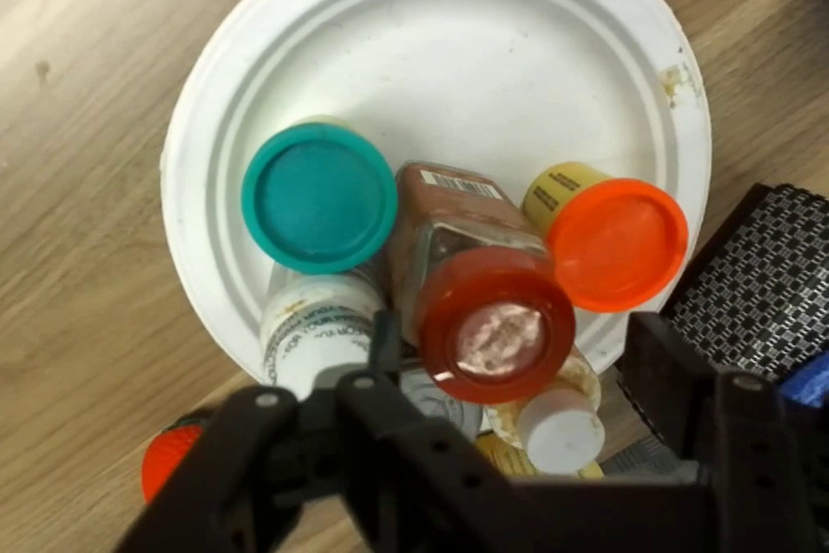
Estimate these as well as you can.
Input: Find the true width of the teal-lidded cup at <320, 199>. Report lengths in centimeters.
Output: about 5.0 cm
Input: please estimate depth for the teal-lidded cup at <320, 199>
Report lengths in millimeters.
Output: about 200 mm
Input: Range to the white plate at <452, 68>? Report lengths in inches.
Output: about 9.3 in
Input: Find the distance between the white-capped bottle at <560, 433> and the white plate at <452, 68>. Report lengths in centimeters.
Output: about 14.0 cm
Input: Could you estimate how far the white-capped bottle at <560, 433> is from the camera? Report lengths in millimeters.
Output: about 192 mm
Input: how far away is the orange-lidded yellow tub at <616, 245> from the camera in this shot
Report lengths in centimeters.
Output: about 21.6 cm
